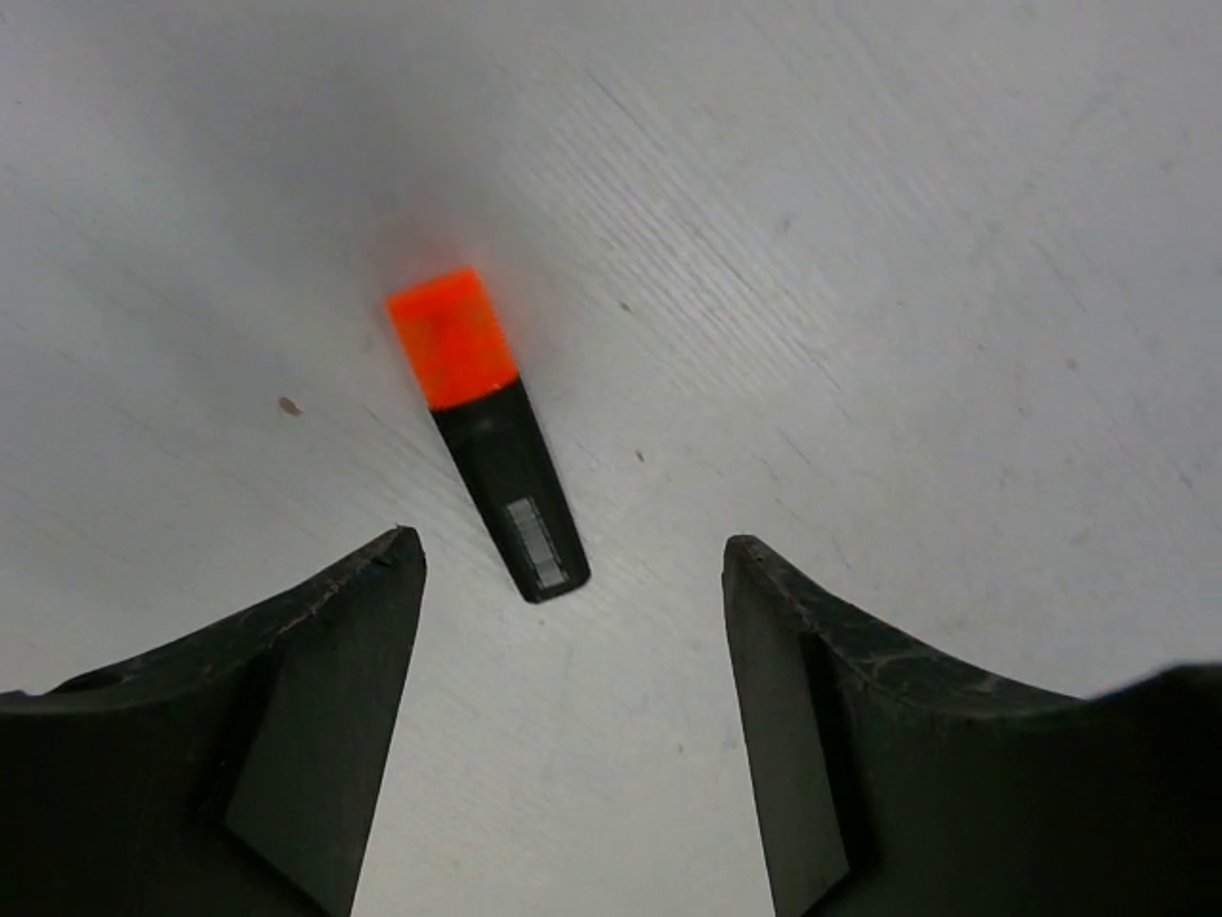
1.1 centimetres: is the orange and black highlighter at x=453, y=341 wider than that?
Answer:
yes
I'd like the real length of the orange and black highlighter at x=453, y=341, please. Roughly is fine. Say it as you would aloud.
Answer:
ten centimetres
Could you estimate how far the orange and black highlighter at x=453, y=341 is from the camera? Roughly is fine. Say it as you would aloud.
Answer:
twenty centimetres
